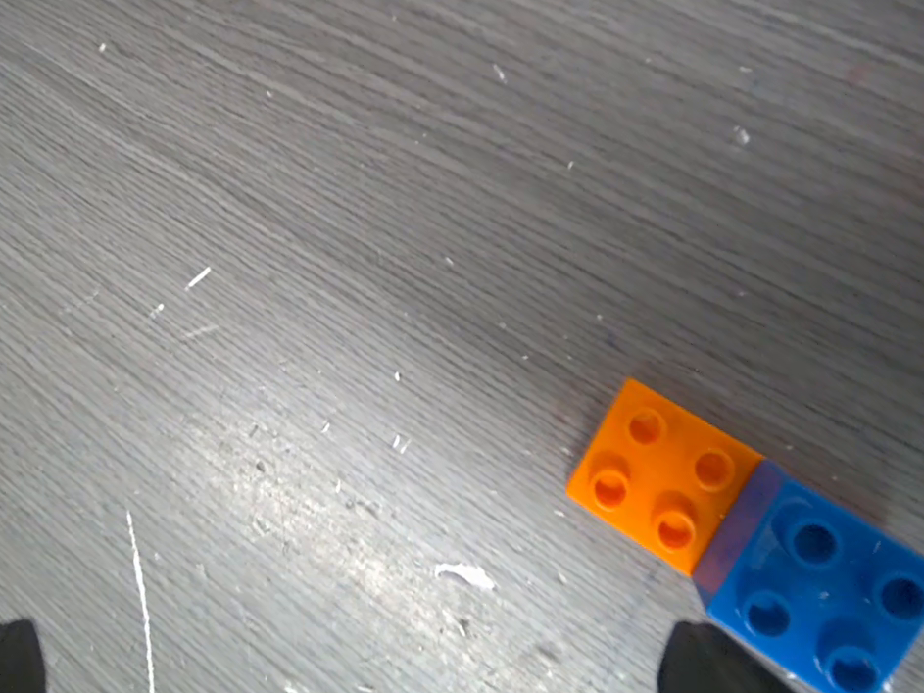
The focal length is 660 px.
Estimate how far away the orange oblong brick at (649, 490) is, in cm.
14.9
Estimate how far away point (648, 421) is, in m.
0.156
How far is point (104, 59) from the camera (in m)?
0.221
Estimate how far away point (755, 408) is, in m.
0.158
